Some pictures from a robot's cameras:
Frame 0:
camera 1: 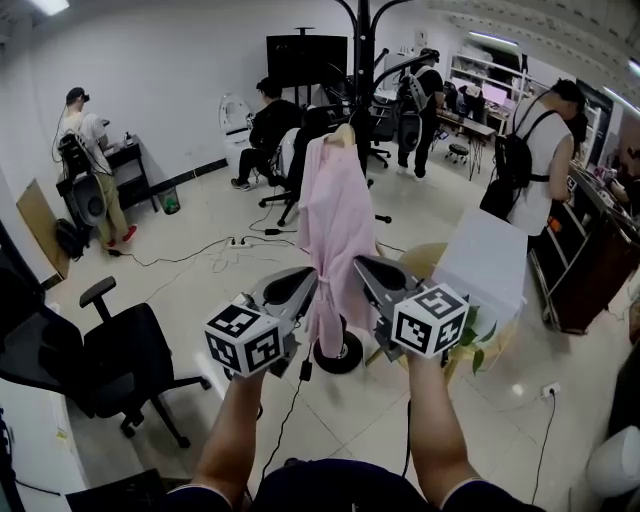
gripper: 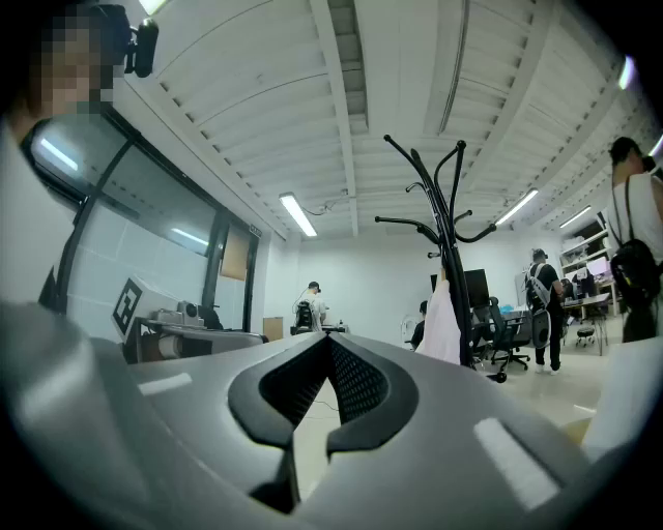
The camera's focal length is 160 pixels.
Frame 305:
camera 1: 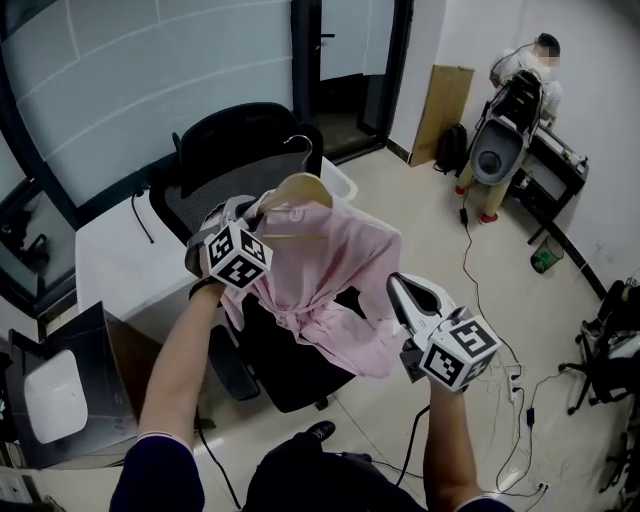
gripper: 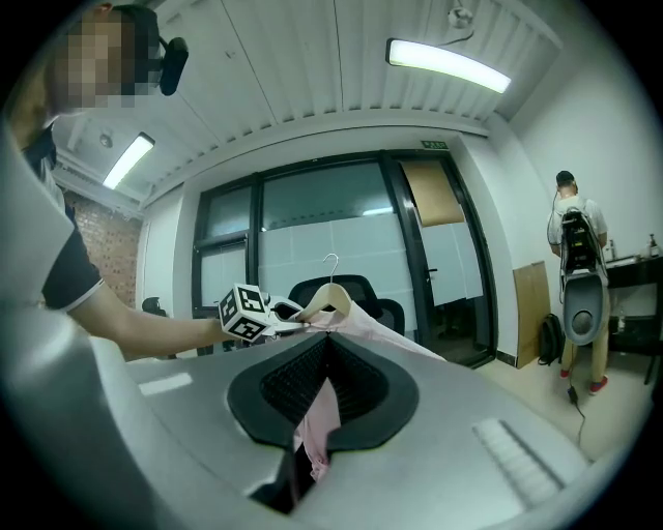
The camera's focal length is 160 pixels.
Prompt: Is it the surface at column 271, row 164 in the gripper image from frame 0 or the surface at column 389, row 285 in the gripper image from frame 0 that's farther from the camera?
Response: surface at column 389, row 285 in the gripper image from frame 0

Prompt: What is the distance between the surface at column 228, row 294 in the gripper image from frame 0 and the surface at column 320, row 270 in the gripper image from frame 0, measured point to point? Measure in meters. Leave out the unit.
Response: 1.79

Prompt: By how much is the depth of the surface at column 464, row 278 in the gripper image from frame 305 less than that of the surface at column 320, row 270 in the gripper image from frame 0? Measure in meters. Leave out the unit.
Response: 1.95

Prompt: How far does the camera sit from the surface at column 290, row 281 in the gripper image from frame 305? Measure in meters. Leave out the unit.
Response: 1.53

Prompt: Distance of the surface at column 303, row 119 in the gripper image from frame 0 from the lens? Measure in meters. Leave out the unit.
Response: 1.21

